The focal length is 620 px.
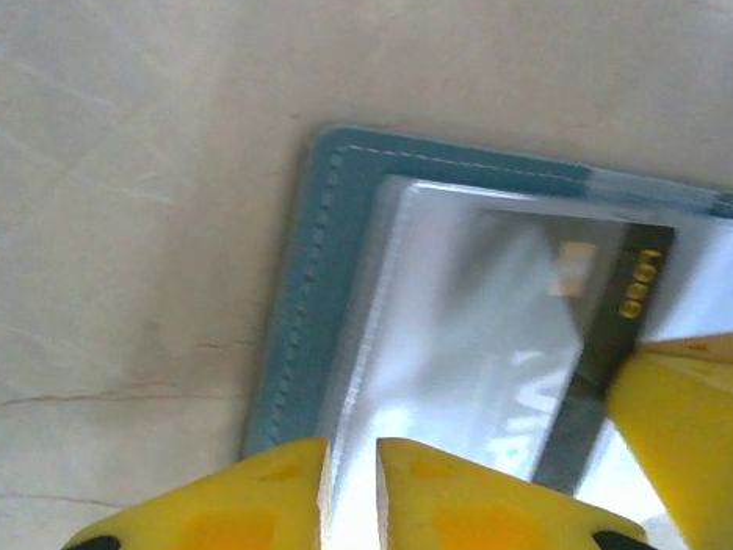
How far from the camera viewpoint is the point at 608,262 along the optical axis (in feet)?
0.427

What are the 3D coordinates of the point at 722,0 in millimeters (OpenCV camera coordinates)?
(71, -55, 120)

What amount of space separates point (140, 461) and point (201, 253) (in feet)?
0.125

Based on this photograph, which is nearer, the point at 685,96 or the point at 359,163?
the point at 359,163

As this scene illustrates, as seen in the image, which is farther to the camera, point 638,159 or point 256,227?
point 638,159

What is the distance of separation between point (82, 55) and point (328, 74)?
3.3 cm

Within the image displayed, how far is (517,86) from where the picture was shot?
0.345 feet

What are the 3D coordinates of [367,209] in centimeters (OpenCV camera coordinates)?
(0.0, -1.0, 9.7)

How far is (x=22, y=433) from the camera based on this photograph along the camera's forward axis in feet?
0.292

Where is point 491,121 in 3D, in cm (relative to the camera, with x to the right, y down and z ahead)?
(2.1, -2.7, 10.6)

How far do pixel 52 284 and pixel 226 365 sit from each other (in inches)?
1.21

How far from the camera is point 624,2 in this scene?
4.26 inches

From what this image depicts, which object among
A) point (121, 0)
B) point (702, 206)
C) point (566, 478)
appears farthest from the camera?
point (566, 478)

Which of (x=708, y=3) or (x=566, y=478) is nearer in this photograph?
(x=708, y=3)

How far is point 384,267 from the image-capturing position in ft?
0.338

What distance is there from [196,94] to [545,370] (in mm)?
95

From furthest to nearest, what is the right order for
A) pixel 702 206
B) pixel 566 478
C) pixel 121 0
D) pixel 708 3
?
pixel 566 478 > pixel 702 206 > pixel 708 3 > pixel 121 0

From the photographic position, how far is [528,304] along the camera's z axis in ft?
0.407

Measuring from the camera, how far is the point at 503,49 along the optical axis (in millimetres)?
100

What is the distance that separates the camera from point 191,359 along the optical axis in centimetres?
9.8

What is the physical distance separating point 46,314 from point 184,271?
0.019 meters

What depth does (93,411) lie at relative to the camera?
0.093 metres

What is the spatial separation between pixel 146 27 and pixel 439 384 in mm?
82
